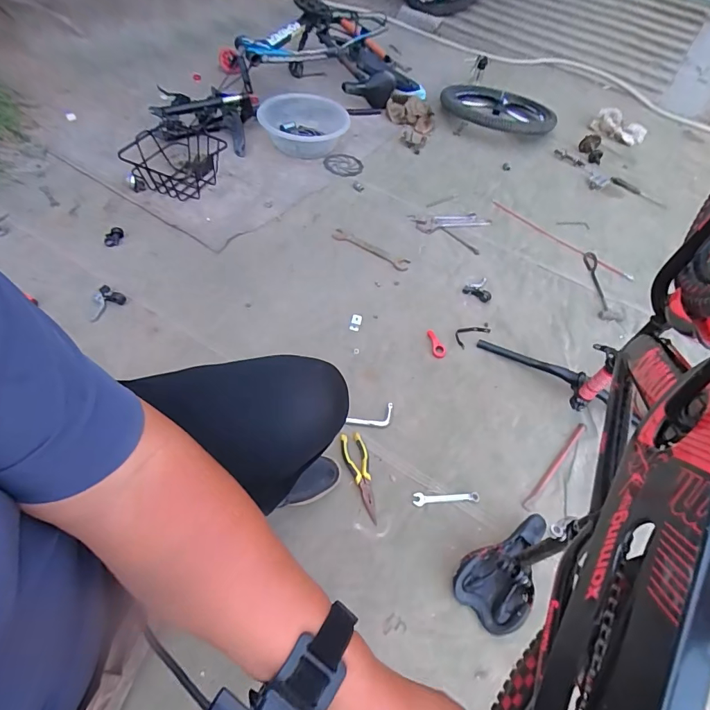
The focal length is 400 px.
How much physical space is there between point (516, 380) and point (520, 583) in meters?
0.488

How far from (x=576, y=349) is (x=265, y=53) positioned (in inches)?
66.82

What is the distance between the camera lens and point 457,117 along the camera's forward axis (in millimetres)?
1657

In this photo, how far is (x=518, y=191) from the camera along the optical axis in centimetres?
146.6

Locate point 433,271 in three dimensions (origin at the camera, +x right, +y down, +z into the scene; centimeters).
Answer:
(23.9, -25.6, 122.5)

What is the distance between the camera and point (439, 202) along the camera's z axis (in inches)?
54.99

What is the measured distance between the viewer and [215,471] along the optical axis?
11.41 inches

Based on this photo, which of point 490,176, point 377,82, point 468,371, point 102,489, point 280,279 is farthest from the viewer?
point 377,82

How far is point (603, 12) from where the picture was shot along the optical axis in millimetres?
1841

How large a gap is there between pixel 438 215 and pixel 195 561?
1335mm

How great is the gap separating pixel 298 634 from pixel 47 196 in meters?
1.515

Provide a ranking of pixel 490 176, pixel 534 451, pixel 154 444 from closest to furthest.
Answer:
pixel 154 444, pixel 534 451, pixel 490 176

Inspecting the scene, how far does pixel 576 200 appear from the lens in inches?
58.33

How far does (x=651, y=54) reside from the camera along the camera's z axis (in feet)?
5.900

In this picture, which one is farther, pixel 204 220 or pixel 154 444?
pixel 204 220

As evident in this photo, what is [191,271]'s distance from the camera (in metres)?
1.132

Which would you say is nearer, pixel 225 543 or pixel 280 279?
pixel 225 543

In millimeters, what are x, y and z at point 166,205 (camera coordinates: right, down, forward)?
(-618, -489, 1310)

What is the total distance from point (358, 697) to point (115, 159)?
5.550 feet

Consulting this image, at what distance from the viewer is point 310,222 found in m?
1.328

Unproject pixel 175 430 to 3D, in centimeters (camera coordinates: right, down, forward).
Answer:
(-13.1, 5.5, 29.2)

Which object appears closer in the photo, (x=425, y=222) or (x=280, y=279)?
(x=280, y=279)

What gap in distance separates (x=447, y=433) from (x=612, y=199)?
1.225m
